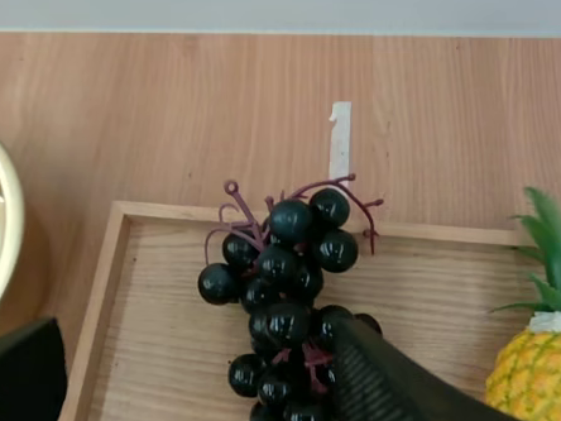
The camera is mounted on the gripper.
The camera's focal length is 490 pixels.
(1) So how much further back is the spot at pixel (24, 39) than the spot at pixel (211, 204), then? In centimeters, please.
Solution: Subtracting the depth of the spot at pixel (211, 204) from that of the spot at pixel (24, 39) gives 6.2 centimeters.
(2) dist the spot at pixel (201, 111) to the spot at pixel (211, 204)? In centimeters, please.
Solution: The distance from the spot at pixel (201, 111) to the spot at pixel (211, 204) is 6.9 centimeters.
(3) Order the spot at pixel (159, 293) and the spot at pixel (369, 62) by distance to the camera: which is closest?
Solution: Between the spot at pixel (369, 62) and the spot at pixel (159, 293), the nearer to the camera turns out to be the spot at pixel (159, 293).
(4) Please identify which of the spot at pixel (260, 397) and the spot at pixel (116, 306) is nearest the camera.
Solution: Checking the spot at pixel (260, 397) against the spot at pixel (116, 306), the one with less depth is the spot at pixel (260, 397).
(5) how far away is the spot at pixel (201, 111) from the camera in this shot
In centimeters, please.
Solution: The spot at pixel (201, 111) is at a depth of 32.9 centimeters.
(6) distance from the spot at pixel (260, 397) to the spot at pixel (159, 293)? In centimeters, please.
Solution: The distance separating the spot at pixel (260, 397) and the spot at pixel (159, 293) is roughly 8.7 centimeters.
(7) The spot at pixel (369, 62) from the spot at pixel (24, 39), distance? In centimeters, please.
Solution: As the crow flies, the spot at pixel (369, 62) to the spot at pixel (24, 39) is 26.1 centimeters.
